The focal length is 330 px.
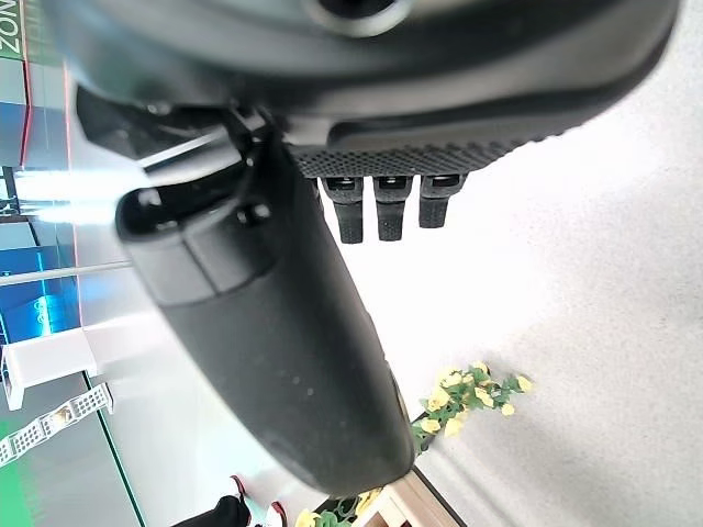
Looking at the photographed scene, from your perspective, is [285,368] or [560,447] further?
[560,447]

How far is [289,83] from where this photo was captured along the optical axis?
5.1 centimetres

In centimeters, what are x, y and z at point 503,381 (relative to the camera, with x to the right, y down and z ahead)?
(32.4, 23.1, 69.3)

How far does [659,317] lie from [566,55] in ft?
2.199

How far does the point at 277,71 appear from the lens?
0.049 meters

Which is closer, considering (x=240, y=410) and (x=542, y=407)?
(x=240, y=410)

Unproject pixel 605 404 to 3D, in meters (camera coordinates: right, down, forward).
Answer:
(0.461, 0.239, 0.588)

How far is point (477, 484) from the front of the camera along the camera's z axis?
76.5 centimetres

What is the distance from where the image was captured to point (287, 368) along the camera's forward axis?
64 millimetres

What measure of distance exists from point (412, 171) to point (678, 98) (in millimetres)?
624

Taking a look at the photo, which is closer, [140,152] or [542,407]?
[140,152]

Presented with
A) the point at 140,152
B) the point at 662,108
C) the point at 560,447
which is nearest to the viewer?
the point at 140,152

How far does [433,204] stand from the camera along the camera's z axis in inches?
7.15

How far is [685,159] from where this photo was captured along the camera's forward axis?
18.59 inches

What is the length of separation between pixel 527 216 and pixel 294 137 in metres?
0.654

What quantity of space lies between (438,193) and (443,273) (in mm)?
601

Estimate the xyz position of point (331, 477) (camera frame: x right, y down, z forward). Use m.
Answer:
(-0.005, 0.050, 0.080)

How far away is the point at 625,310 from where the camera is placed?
21.64 inches

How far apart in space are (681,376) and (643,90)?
0.451 meters

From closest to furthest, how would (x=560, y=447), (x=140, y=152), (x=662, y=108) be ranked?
(x=140, y=152)
(x=662, y=108)
(x=560, y=447)

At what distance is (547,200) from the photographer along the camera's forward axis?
0.593 m

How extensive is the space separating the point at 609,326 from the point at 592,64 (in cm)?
67.0

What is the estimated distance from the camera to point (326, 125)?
6.2 cm
